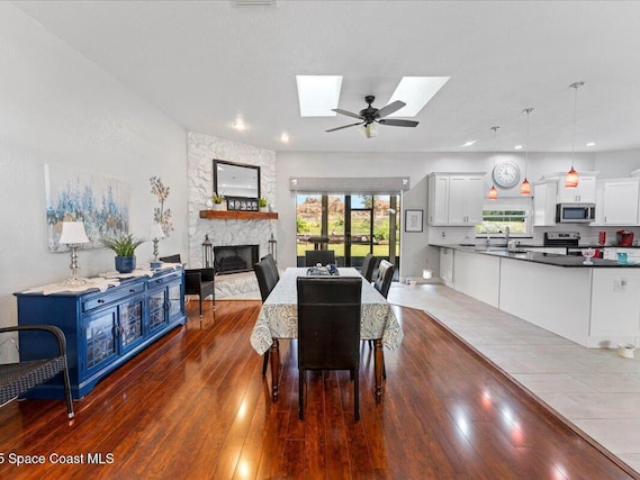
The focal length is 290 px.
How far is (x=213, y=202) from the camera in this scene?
552cm

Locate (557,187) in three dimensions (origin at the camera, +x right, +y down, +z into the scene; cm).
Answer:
(496, -111, 608)

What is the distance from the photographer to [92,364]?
2.40 meters

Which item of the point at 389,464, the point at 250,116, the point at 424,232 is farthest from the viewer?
the point at 424,232

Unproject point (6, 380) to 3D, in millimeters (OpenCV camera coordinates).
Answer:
(-1795, 804, 1687)

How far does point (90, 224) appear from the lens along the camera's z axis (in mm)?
3026

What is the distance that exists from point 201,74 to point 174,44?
546mm

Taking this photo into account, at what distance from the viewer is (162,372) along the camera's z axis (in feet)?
8.94

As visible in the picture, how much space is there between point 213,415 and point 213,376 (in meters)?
0.60

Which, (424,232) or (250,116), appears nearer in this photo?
(250,116)

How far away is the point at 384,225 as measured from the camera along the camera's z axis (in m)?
6.73

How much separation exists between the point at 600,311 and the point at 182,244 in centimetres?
579

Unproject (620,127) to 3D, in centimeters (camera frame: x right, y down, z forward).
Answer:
(499, -187, 483)

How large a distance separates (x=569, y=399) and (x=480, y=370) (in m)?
0.64

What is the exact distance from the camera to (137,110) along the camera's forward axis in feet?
12.5

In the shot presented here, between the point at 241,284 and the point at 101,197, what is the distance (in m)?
2.92

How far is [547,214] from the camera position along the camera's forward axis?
6119 millimetres

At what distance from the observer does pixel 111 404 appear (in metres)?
2.23

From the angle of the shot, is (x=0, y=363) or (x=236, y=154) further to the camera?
(x=236, y=154)

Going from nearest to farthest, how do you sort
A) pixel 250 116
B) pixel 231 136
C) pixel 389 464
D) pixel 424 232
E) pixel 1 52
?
pixel 389 464 → pixel 1 52 → pixel 250 116 → pixel 231 136 → pixel 424 232

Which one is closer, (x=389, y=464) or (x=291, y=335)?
(x=389, y=464)

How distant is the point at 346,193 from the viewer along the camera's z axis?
648 centimetres

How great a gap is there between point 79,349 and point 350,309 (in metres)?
2.10
